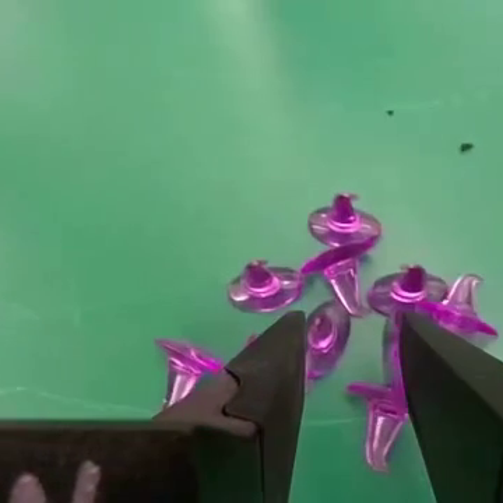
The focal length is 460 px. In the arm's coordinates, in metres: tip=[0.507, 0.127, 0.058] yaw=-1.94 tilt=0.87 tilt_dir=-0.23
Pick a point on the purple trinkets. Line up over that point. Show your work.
Purple trinkets: pixel (343, 301)
Going straight down, the gripper lands at: (361, 365)
Gap right in the picture ≈ -0.004 m
Gap up in the picture ≈ 0.020 m
Picture right, in the arm's axes = (cos(yaw), sin(yaw)) = (cos(-1.94), sin(-1.94)) = (-0.361, -0.933)
Picture up, in the arm's axes = (-sin(yaw), cos(yaw)) = (0.933, -0.361)
Move = gap right × picture right + gap up × picture up = -0.004 × (-0.361, -0.933) + 0.020 × (0.933, -0.361) = (0.020, -0.003) m
Goal = tip + move = (0.507, 0.127) + (0.020, -0.003) = (0.527, 0.124) m
Distance to move = √(0.020² + (-0.003)²) = 0.02022 m
Lined up already (within 0.02 m)? 0.02022 ≥ 0.02, so no
